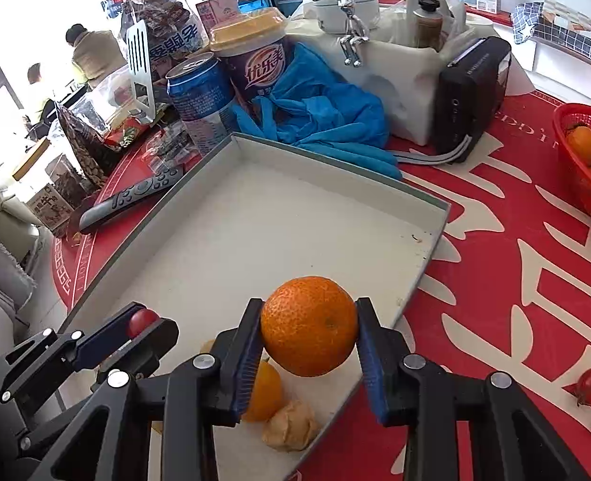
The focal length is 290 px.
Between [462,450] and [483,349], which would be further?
[483,349]

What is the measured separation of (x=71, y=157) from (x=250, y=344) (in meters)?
0.640

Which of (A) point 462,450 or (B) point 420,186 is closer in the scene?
(A) point 462,450

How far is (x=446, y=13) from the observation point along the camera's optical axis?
175 mm

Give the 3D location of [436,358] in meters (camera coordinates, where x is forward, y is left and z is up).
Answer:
(0.148, -0.082, -0.070)

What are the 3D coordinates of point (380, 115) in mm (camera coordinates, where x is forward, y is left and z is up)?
(223, -71, 105)

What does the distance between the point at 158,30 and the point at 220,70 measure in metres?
0.194

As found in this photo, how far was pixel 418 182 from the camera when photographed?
8.87 inches

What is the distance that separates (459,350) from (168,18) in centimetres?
49.2

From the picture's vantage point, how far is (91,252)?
0.936ft

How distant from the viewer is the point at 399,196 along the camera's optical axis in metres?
0.189

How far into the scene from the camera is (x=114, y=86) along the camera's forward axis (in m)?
0.398

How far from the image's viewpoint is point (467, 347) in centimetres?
14.5

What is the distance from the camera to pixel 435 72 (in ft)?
0.594

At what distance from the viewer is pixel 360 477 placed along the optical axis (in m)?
0.119

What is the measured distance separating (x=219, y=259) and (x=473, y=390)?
196 millimetres

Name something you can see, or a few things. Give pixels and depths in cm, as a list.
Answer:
- orange mandarin [310,325]: 9.4 cm

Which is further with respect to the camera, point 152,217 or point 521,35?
point 521,35
